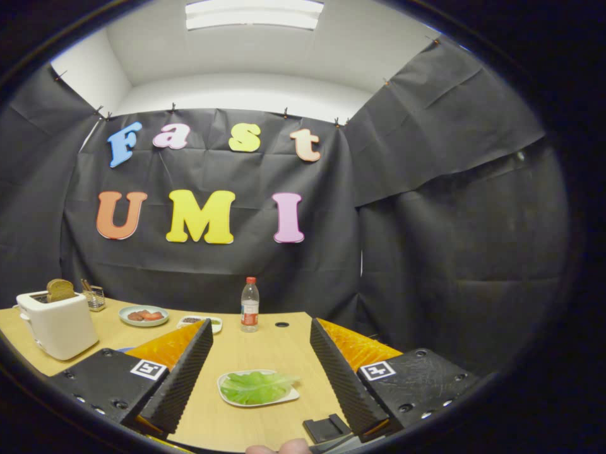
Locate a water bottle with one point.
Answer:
(249, 306)

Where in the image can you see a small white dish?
[214,322]

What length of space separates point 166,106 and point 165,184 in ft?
2.587

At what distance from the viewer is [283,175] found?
3.784ft

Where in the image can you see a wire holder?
(95, 297)

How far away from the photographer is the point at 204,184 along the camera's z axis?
993 millimetres

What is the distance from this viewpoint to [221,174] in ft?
3.408

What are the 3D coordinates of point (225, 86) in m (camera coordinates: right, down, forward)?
(-0.610, -1.463, 1.276)

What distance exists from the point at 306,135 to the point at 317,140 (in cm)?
8.2

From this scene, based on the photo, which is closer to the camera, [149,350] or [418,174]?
[149,350]

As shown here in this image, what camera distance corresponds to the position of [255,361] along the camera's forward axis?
1.285 ft

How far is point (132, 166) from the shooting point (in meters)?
0.827

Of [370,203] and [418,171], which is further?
[370,203]

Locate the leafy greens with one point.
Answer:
(255,386)

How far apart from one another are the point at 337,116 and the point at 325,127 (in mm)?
296

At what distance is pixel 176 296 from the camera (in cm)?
81.2

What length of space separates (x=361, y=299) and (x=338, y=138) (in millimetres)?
1224

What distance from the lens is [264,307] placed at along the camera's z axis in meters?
0.982

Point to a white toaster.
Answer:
(57, 325)

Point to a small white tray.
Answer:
(227, 396)

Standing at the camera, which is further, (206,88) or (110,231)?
(206,88)

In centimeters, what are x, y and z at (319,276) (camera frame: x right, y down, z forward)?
(9.9, 31.4, 110.2)

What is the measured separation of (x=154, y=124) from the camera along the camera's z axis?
897 millimetres
